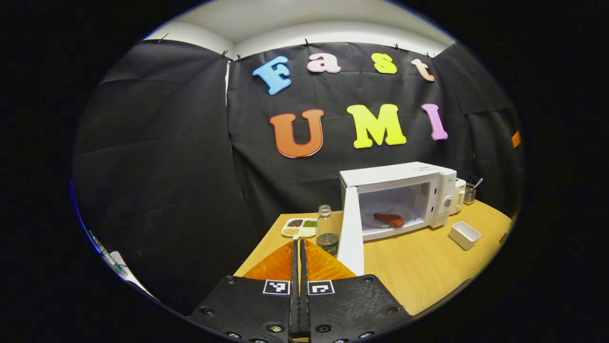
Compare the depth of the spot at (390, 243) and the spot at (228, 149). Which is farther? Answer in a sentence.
Seen from the camera, of the spot at (390, 243) and the spot at (228, 149) the further one is the spot at (228, 149).
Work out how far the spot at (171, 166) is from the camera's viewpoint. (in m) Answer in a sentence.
From where the picture was taken, the spot at (171, 166) is about 0.500 m away.
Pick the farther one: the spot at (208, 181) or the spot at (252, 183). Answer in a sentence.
Checking the spot at (208, 181) against the spot at (252, 183), the farther from the camera turns out to be the spot at (252, 183).
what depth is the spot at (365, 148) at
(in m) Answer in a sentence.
The distance from the camera to the spot at (365, 148) is 0.808 m.
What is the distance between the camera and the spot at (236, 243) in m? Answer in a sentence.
In camera coordinates, the spot at (236, 243) has a depth of 0.758 m.
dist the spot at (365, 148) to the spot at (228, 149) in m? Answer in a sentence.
The vector from the spot at (365, 148) to the spot at (228, 149) has a length of 0.783 m.
